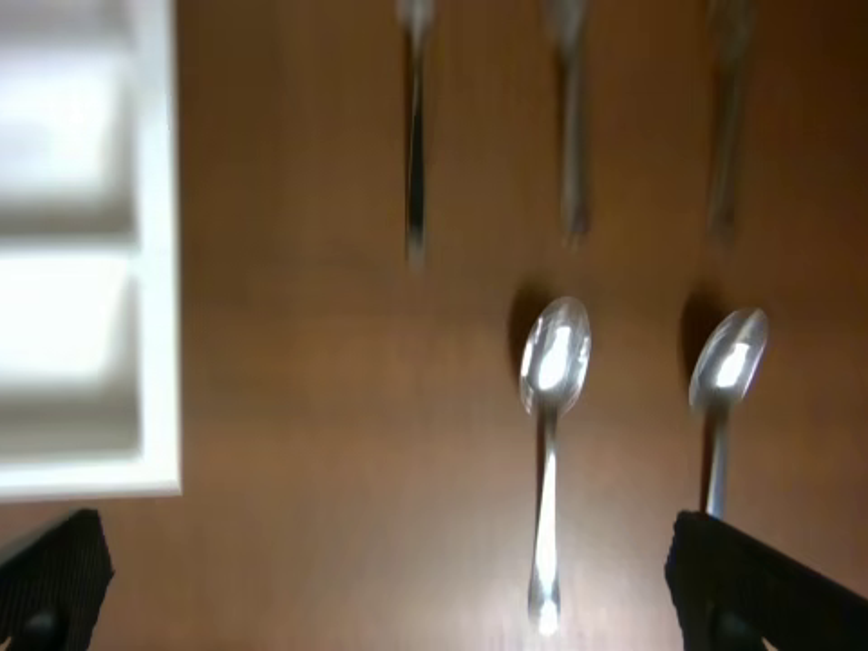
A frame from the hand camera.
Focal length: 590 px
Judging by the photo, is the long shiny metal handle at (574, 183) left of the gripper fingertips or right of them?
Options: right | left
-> right
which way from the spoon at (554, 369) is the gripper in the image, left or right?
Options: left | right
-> left
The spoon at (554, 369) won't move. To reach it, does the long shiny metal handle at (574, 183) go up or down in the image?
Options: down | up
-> down
